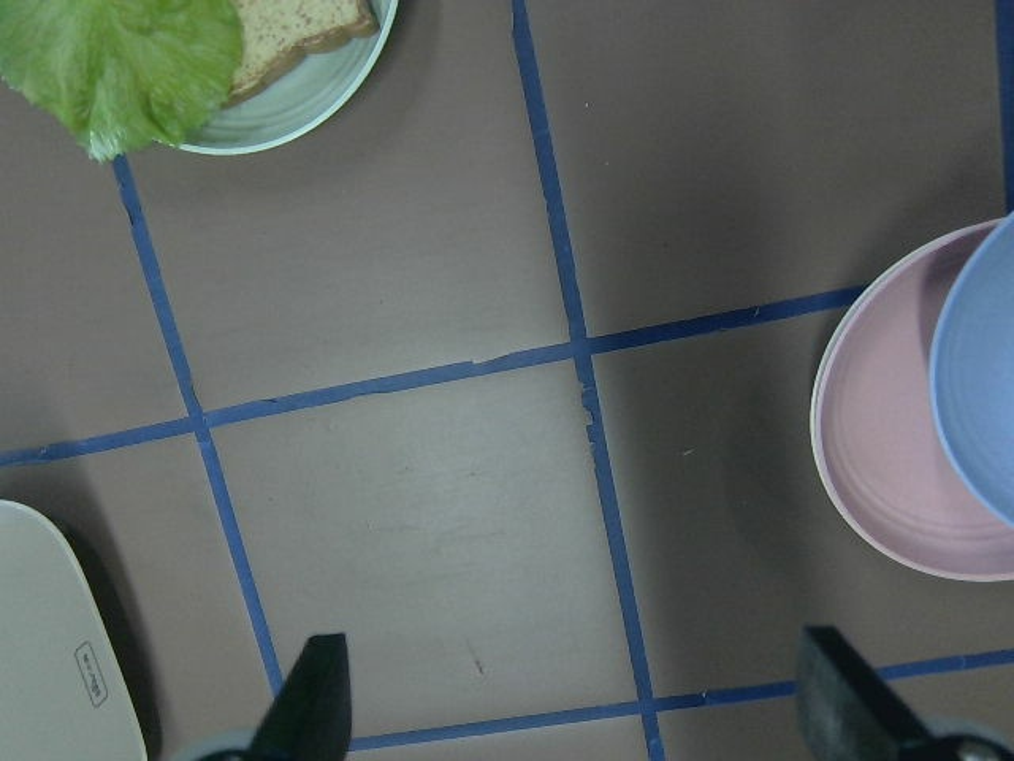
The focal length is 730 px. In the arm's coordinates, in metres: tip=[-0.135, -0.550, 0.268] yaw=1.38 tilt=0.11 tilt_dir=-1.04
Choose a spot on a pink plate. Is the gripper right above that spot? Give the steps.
Pink plate: at (892, 482)
Where the gripper would land: (574, 391)
Offset right in the picture ≈ 0.182 m
Offset up in the picture ≈ -0.053 m
Picture right, in the arm's axes = (cos(yaw), sin(yaw)) = (cos(1.38), sin(1.38)) = (0.190, 0.982)
Picture up, in the arm's axes = (-sin(yaw), cos(yaw)) = (-0.982, 0.190)
Move = offset right × picture right + offset up × picture up = 0.182 × (0.190, 0.982) + (-0.053) × (-0.982, 0.190) = (0.087, 0.169) m
Target = tip + move = (-0.135, -0.550) + (0.087, 0.169) = (-0.048, -0.381) m
Length of the move = √(0.087² + 0.169²) = 0.190 m
Lined up (within 0.02 m)? 0.190 ≥ 0.02, so no
